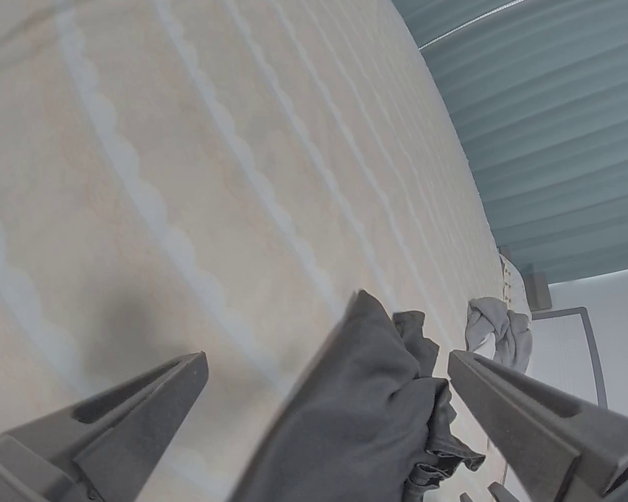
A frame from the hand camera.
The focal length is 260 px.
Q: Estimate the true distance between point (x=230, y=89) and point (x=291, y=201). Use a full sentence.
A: A straight line from point (x=230, y=89) to point (x=291, y=201) would be 10.0 cm long.
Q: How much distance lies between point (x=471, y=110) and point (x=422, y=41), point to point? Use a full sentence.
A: The vector from point (x=471, y=110) to point (x=422, y=41) has a length of 46.7 cm.
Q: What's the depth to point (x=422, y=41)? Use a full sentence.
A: The distance between the lens and point (x=422, y=41) is 108.8 cm.
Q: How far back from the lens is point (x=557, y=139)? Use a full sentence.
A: In this image, the depth of point (x=557, y=139) is roughly 97.9 cm.
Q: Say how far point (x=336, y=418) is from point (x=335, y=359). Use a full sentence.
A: The real-world distance between point (x=336, y=418) and point (x=335, y=359) is approximately 4.4 cm.
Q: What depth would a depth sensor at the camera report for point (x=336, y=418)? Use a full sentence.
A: Point (x=336, y=418) appears at a camera distance of 17.2 cm.
